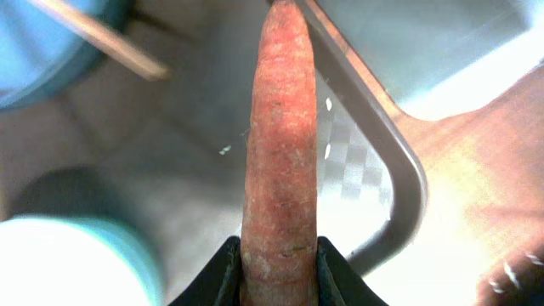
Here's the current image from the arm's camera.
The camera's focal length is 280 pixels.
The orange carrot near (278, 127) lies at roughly 87 mm from the camera.
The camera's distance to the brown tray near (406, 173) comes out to 169 mm.
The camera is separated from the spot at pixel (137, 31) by 177 mm.
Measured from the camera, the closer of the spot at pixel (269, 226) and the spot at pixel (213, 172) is the spot at pixel (269, 226).
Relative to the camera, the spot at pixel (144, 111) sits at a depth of 179 mm.
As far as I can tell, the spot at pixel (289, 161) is 84 mm from the camera.
